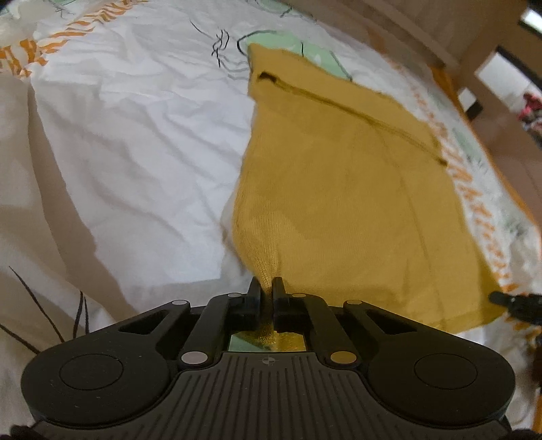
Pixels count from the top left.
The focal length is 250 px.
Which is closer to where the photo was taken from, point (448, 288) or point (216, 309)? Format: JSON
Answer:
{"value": "point (216, 309)"}
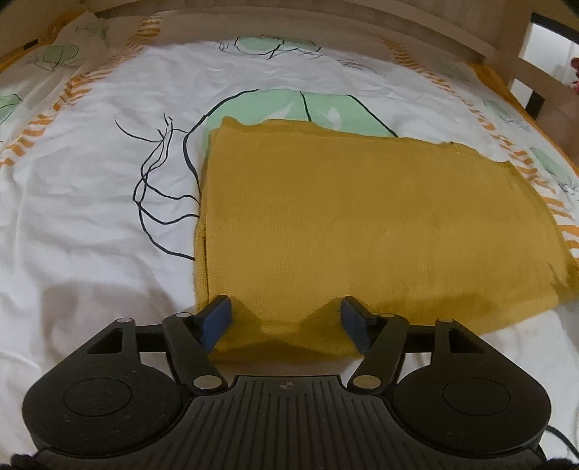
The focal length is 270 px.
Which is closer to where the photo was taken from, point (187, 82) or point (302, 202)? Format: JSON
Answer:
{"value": "point (302, 202)"}
